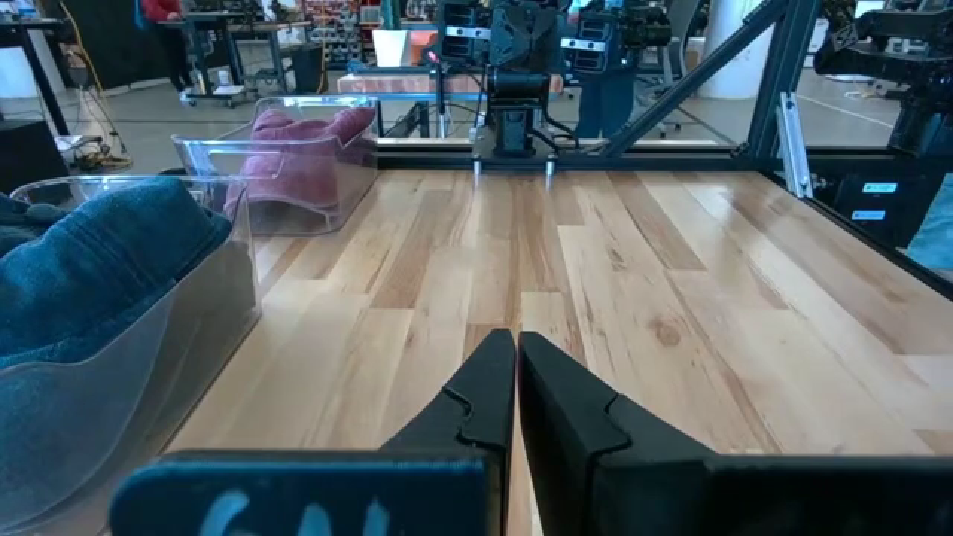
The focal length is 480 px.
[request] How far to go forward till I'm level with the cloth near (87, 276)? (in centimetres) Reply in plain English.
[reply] The cloth near (87, 276) lies ahead of the gripper tips, along the gripper axis, by 12.6 cm.
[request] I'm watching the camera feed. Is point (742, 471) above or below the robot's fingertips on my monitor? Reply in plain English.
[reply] Point (742, 471) appears below the robot's fingertips in the picture.
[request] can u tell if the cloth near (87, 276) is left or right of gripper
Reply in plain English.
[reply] In the photo, the cloth near (87, 276) is found to the left of the gripper.
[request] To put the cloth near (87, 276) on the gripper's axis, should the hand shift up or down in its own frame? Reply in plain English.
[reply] In gripper coordinates, the vertical direction toward the cloth near (87, 276) is down.
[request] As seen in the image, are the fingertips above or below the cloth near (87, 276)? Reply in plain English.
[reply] The fingertips appear below the cloth near (87, 276) in the image.
